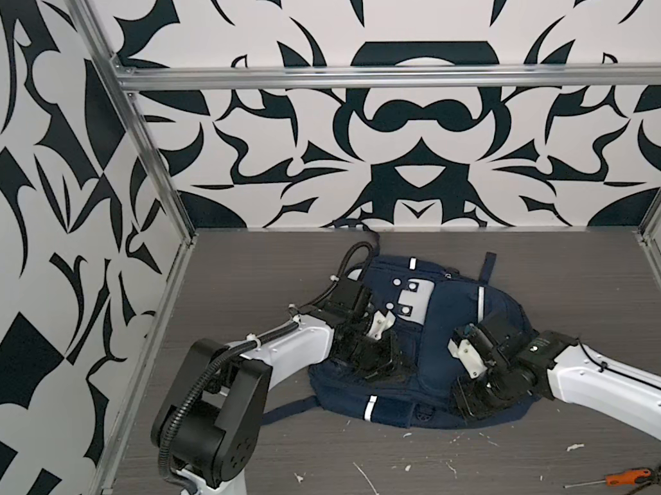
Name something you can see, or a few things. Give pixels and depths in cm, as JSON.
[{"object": "orange handled screwdriver", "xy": [616, 479], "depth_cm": 83.6}]
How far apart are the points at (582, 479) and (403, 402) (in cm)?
34.1
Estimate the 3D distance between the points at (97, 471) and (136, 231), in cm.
49.2
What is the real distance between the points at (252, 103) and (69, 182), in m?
0.378
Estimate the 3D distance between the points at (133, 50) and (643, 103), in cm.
103.3
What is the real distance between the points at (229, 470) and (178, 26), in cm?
80.8
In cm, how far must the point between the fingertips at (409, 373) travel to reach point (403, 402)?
5.3
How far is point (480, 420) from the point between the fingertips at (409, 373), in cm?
15.3
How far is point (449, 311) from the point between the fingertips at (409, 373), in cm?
15.5
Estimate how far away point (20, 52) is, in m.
0.735
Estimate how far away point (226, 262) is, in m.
1.217
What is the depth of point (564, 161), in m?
1.155
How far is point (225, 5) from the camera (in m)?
0.867
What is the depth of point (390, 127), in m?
1.084
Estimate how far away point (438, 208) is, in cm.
125.0
